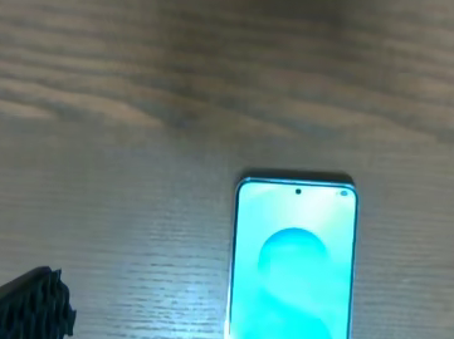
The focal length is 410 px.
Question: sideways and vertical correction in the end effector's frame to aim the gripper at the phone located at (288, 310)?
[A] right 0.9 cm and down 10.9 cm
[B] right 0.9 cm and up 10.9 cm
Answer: [A]

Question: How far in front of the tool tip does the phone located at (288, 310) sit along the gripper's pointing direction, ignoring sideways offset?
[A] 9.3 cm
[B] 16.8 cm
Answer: [A]

